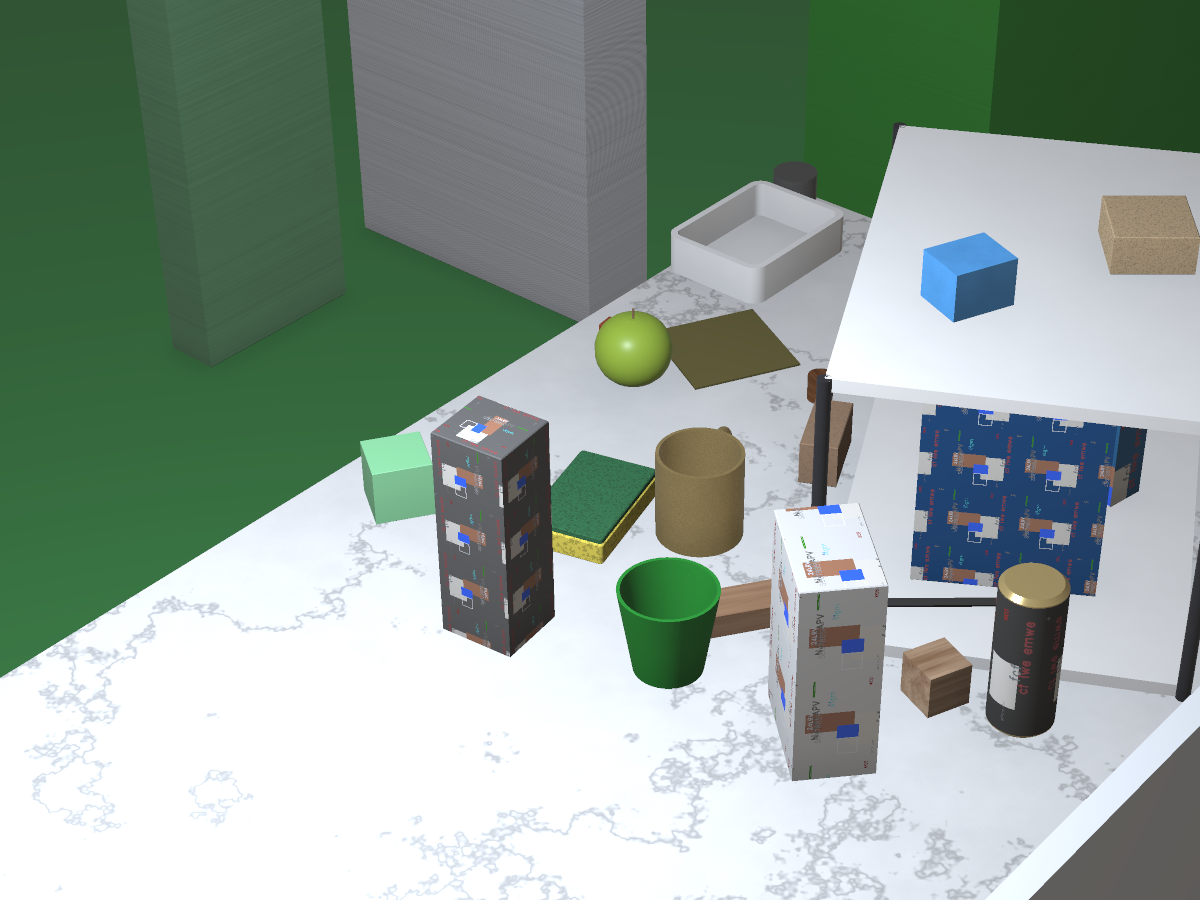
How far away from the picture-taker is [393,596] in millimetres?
2002

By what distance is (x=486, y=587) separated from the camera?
190.7cm

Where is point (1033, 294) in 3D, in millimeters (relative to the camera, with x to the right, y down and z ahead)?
(339, -122, 1890)

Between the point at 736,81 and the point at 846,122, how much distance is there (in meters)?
0.893

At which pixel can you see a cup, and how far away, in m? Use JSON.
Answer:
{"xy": [668, 619], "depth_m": 1.934}

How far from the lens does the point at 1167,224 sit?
1909 mm

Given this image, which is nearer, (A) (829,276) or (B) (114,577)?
(A) (829,276)

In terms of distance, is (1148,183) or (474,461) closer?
(474,461)

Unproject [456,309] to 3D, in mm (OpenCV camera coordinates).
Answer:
(-212, -208, 3576)

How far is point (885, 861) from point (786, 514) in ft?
0.859

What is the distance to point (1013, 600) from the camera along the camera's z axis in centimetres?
177.5

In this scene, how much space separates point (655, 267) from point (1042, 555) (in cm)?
177.4

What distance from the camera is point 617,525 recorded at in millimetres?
2044

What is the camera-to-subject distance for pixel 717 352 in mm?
2301

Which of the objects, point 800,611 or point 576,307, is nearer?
point 800,611

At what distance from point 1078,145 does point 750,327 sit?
1.283ft

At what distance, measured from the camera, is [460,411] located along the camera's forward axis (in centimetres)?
187.8

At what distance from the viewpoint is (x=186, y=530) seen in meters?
3.132
